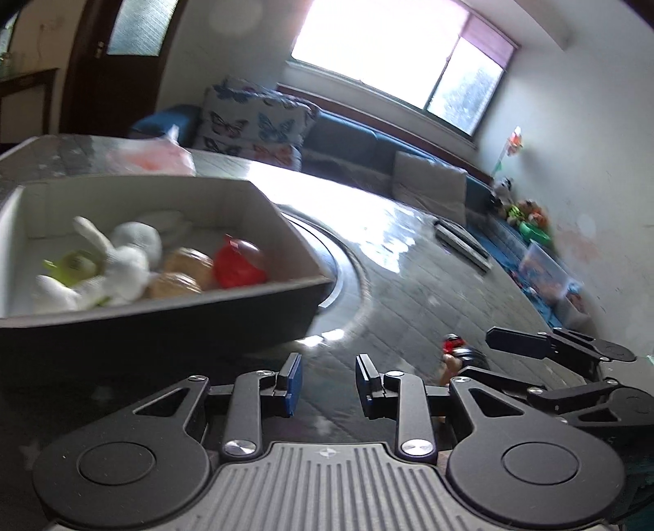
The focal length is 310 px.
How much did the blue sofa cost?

I can't tell the sofa's price from a photo.

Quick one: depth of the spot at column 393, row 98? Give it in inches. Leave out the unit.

93.3

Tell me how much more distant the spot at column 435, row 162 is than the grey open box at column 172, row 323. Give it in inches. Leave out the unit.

69.4

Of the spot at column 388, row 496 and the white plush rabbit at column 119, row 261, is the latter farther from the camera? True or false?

true

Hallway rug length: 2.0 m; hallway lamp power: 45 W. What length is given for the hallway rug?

The hallway rug's length is given as 2.0 m.

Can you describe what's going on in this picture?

A dark gripper is over a shiny patterned table holding an open box of small items, including a white rabbit-shaped figure, with a blue sofa, cushions, a bright window and a pile of toys in the background.

